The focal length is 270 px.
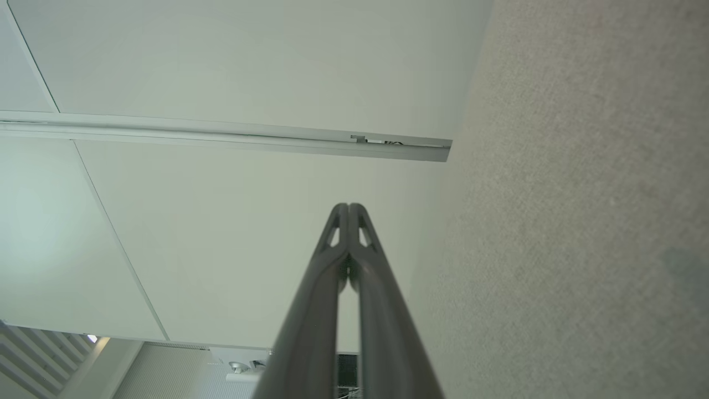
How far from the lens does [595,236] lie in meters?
0.149

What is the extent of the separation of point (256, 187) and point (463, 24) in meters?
0.657

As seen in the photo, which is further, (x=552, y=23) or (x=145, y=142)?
(x=145, y=142)

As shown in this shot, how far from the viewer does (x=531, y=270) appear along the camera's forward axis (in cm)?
19.9

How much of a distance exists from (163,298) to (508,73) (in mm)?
1403

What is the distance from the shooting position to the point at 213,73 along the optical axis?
63.7 centimetres

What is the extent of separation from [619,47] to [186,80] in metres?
0.775

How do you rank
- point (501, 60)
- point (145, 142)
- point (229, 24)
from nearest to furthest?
point (501, 60), point (229, 24), point (145, 142)

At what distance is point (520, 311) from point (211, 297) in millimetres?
1193

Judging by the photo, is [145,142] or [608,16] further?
[145,142]

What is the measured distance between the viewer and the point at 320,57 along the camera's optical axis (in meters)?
0.601

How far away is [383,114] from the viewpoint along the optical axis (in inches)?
26.20

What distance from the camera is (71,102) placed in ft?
2.293

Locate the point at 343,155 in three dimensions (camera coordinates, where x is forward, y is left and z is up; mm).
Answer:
(730, 23, 117)

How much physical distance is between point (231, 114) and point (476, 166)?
0.616 m

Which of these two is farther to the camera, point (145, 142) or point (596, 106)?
point (145, 142)

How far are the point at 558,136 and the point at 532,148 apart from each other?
27mm

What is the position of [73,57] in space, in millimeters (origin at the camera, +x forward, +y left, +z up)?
(634, 688, 350)

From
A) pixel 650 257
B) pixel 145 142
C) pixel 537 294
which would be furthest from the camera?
pixel 145 142

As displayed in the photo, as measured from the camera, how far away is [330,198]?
2.641 ft

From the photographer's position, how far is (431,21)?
54.7 cm

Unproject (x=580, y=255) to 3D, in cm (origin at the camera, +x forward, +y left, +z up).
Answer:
(15.9, -13.6, -3.3)

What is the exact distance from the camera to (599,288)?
145mm
